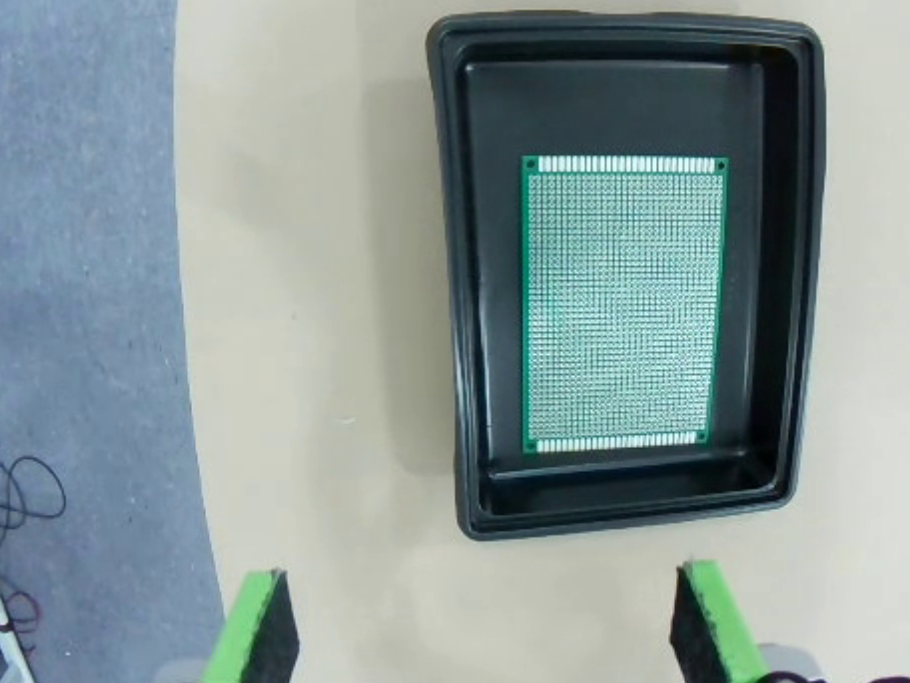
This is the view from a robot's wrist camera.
- Is the green BCB located at 623,302 more than 8 in wide, edge to edge? Yes or no?
- no
- Distance of the green BCB located at 623,302 from the lens? Report lengths in inches.
- 10.8 in
